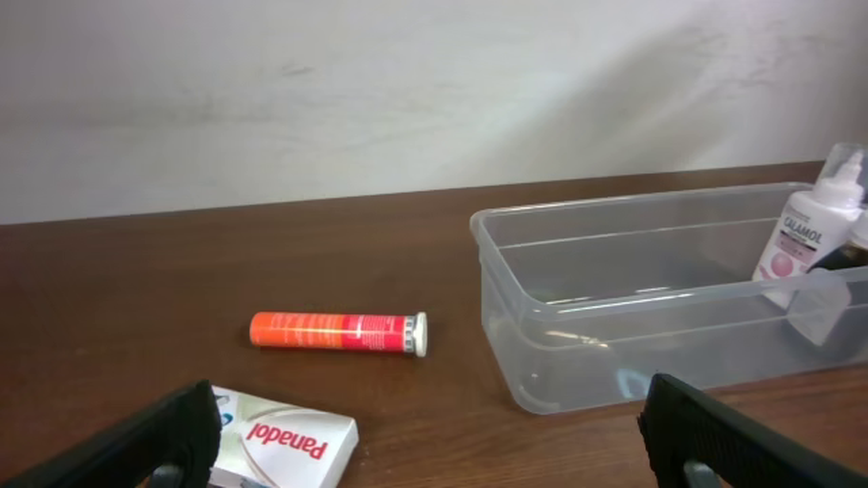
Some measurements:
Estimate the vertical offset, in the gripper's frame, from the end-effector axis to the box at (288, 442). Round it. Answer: Down 14 cm
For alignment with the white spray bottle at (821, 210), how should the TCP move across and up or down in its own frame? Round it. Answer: Right 30 cm, then down 5 cm
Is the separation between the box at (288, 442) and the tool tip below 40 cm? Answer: Yep
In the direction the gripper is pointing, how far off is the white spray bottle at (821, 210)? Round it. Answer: 25 cm
